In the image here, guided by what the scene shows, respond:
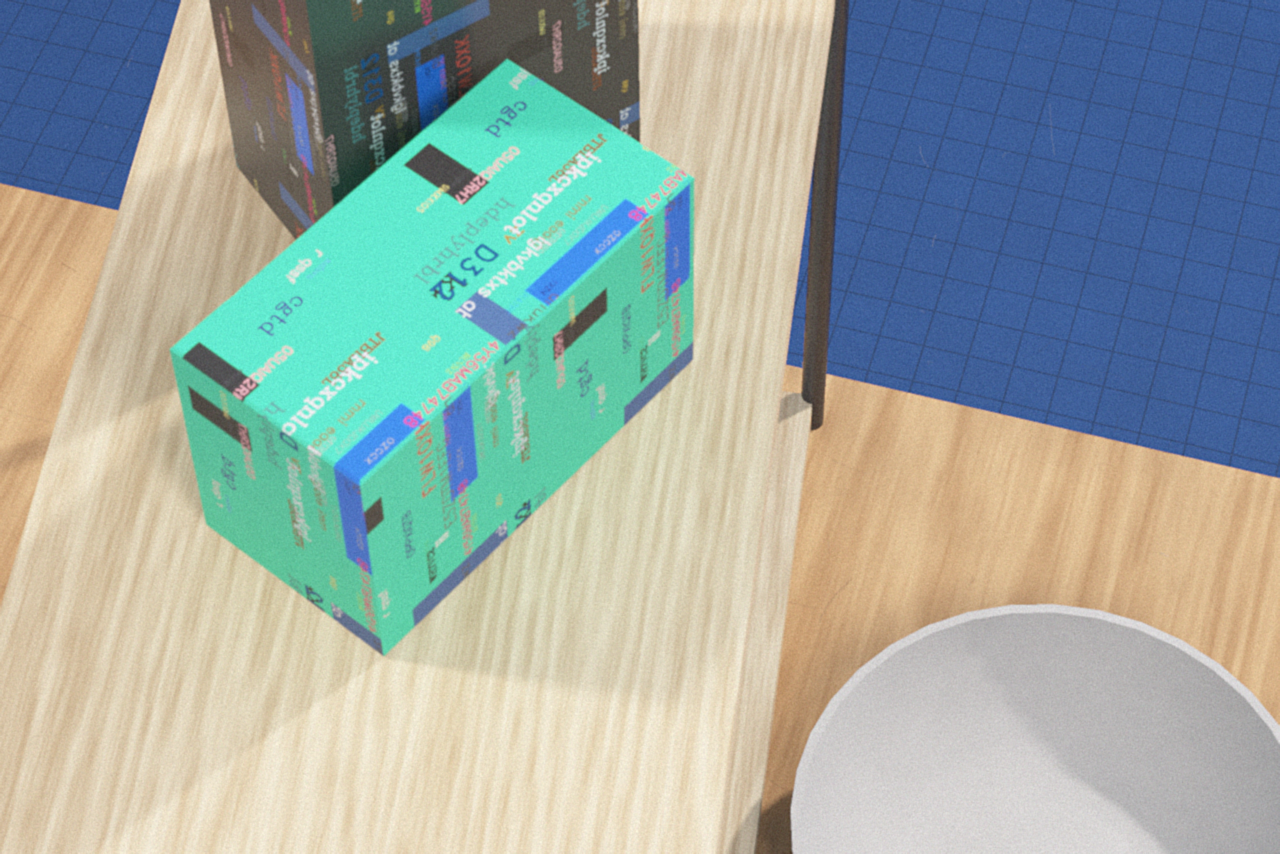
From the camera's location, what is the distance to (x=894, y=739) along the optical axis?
1.033m

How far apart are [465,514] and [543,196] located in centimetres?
8.1

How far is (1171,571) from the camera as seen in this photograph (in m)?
1.098

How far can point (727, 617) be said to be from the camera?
0.817 m

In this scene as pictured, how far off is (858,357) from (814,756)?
46.51 inches

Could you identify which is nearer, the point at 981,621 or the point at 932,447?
the point at 981,621

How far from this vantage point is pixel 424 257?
78.9cm

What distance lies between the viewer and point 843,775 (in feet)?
3.341

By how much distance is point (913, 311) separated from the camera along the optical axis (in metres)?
2.194

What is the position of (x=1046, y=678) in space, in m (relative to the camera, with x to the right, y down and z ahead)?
(0.131, 0.081, 1.043)

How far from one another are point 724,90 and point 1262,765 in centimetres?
27.8

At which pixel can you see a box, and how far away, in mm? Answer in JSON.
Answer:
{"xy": [440, 352], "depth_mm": 772}

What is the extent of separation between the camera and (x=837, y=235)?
87.94 inches

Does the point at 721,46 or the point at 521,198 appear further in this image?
the point at 721,46

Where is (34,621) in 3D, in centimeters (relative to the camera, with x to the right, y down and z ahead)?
(-15.3, 4.9, 81.8)

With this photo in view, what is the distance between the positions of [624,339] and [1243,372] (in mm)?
1399

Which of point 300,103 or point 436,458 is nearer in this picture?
point 436,458

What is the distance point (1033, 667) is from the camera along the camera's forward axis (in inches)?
41.01
